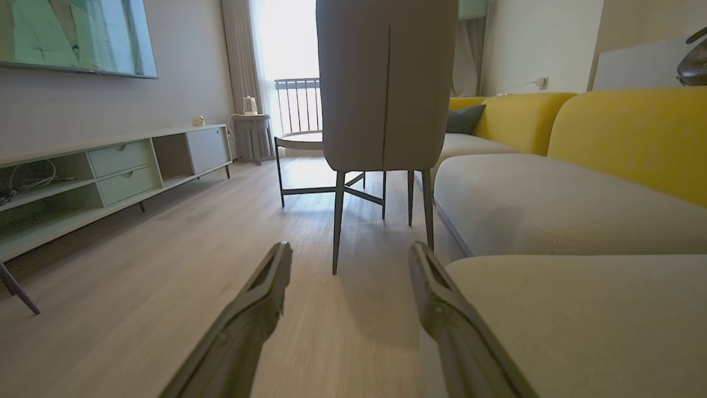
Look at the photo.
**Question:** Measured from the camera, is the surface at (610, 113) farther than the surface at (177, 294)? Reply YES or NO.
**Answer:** YES

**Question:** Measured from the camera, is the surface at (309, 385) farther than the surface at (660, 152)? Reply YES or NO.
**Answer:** NO

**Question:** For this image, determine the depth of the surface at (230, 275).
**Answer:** roughly 1190 millimeters

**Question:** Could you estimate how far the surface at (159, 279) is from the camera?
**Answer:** roughly 1181 millimeters

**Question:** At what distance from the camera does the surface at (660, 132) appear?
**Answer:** roughly 1046 millimeters

